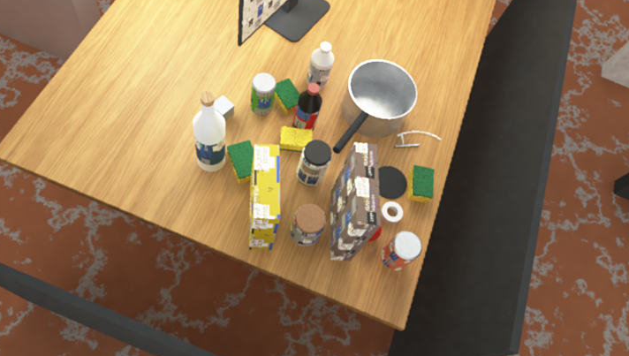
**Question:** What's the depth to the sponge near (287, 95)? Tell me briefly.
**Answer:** 143 centimeters.

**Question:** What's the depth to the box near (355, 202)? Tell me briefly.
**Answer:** 104 centimeters.

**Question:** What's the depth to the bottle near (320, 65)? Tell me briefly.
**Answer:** 139 centimeters.

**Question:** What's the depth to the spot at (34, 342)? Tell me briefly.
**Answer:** 173 centimeters.

